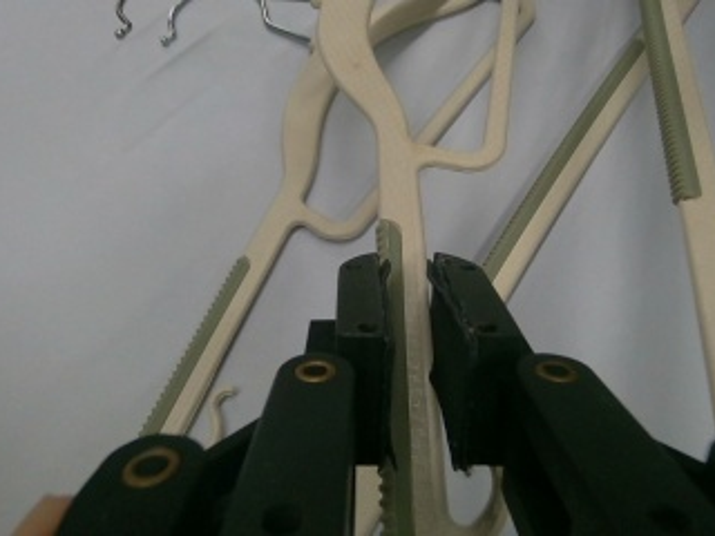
### Is point <590, 293> nearer to the point the photo was taken from than point <523, 135>? Answer yes or no.
yes

### How much further away from here is point <463, 41> than point <597, 170>?
~3.5cm

### Is point <441, 199> less than 10cm out from the lens? Answer yes or no.
no

